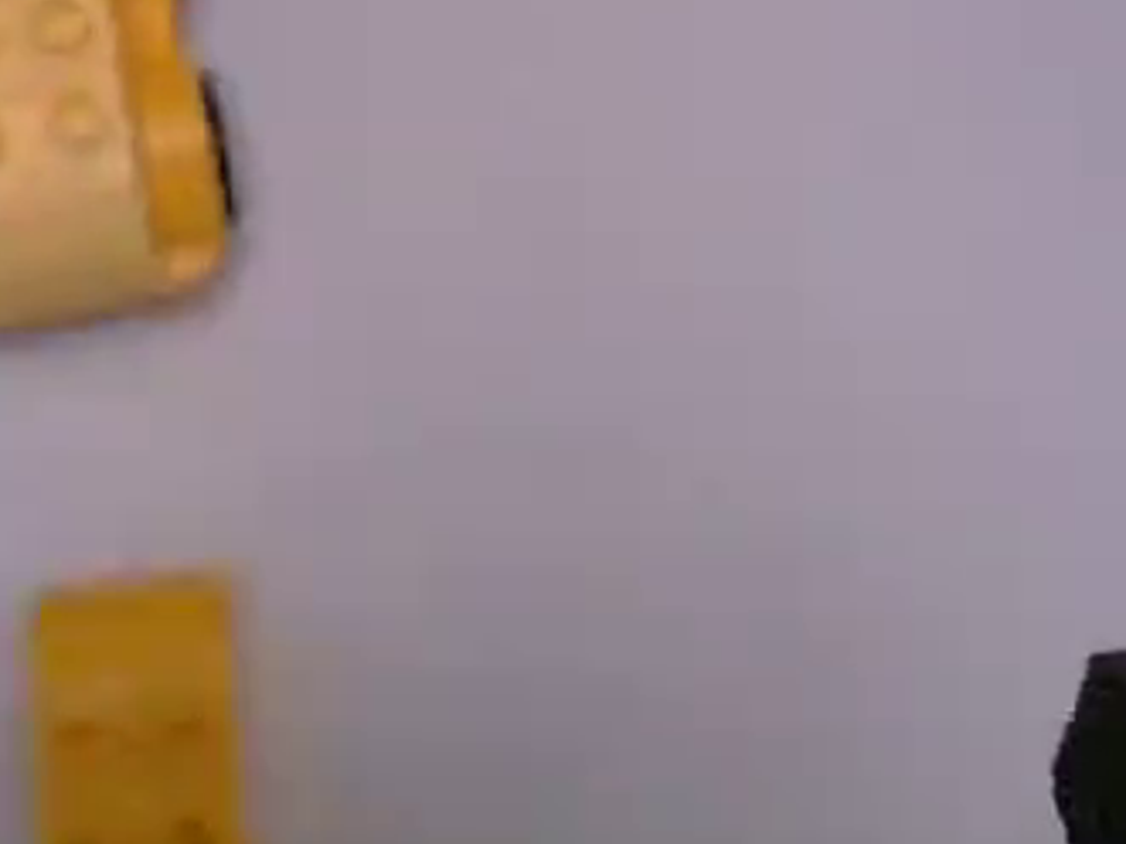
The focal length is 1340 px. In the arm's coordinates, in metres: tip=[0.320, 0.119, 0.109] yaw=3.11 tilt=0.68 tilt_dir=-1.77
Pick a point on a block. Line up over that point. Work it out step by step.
Block: pixel (141, 784)
Spot straight below the gripper: (327, 619)
Error right in the picture ≈ -0.030 m
Error up in the picture ≈ -0.023 m
Picture right, in the arm's axes = (cos(yaw), sin(yaw)) = (cos(3.11), sin(3.11)) = (-1.000, 0.032)
Picture up, in the arm's axes = (-sin(yaw), cos(yaw)) = (-0.032, -1.000)
Move = error right * picture right + error up * picture up = -0.030 * (-1.000, 0.032) + (-0.023) * (-0.032, -1.000) = (0.031, 0.022) m
Goal = tip + move = (0.320, 0.119) + (0.031, 0.022) = (0.351, 0.141) m
Length of the move = sqrt(0.031^2 + 0.022^2) = 0.038 m
Lined up already (within 0.02 m)? 0.038 >= 0.02, so no
